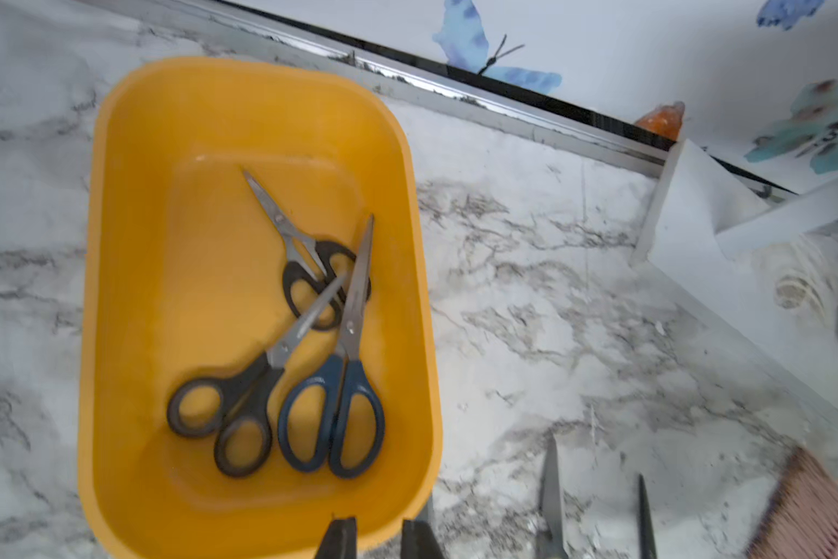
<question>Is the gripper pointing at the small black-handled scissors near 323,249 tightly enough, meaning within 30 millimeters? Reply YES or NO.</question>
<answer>NO</answer>
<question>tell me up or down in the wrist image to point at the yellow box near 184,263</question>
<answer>Camera frame says up.</answer>
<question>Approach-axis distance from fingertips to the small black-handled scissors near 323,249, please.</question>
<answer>Approximately 196 millimeters.</answer>
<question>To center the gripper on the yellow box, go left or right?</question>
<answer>Looks like left.</answer>
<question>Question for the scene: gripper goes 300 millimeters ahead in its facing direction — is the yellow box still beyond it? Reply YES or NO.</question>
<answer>NO</answer>
